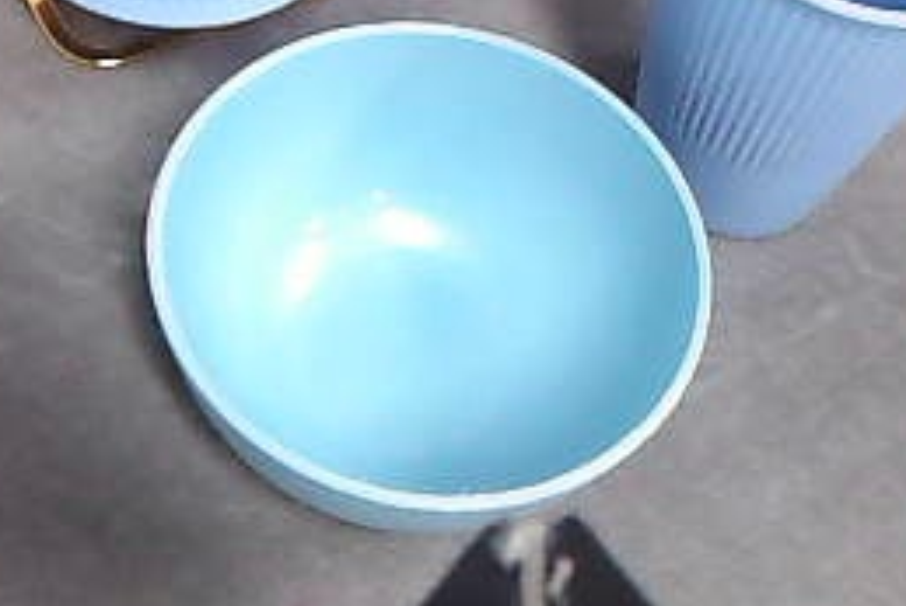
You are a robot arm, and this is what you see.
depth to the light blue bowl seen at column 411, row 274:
39 centimeters
